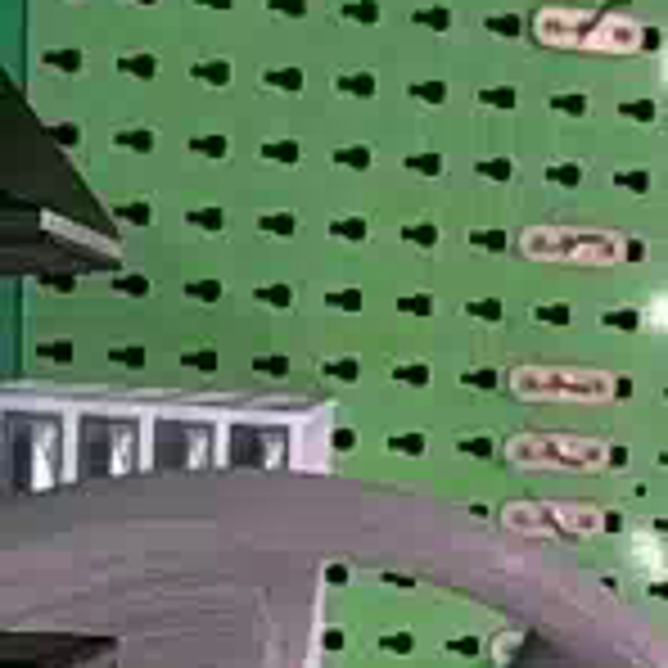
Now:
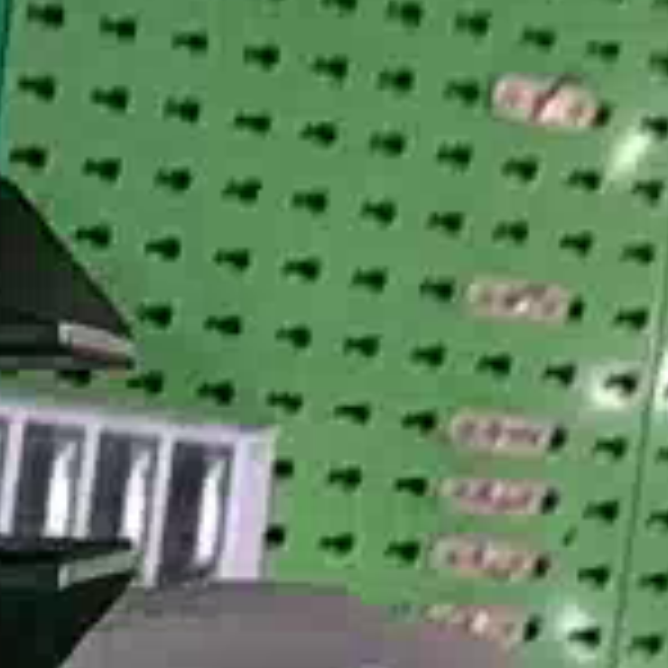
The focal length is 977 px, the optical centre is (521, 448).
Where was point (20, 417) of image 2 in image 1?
[73, 413]
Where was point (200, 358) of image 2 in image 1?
[251, 331]
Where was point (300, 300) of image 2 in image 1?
[348, 262]
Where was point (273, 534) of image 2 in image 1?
hidden
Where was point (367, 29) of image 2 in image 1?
out of view
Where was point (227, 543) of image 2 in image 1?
hidden
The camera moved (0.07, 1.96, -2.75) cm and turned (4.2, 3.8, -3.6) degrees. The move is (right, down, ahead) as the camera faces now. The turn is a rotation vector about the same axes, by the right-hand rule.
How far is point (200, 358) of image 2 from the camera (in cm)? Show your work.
Same point in image 1: (251, 331)
Lens distortion: small
Corrected for the turn = (251, 331) rotated by (-4.2, -3.8, 3.6) degrees = (188, 382)
Shift in y = 382 - 358 = 24 px
Pixels from centre = 382 - 448 = -66 px
Depth = (focal length * move down - pixels from centre * move ahead) / shift = (977 * 1.96 - (-66) * (-2.75)) / 24 = (1914.92 - 181.5) / 24 = 1733.42 / 24 = 72.2 cm
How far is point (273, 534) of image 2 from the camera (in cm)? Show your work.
Same point in image 1: hidden, so can't triangulate
Estimated depth ≈ 73.4 cm
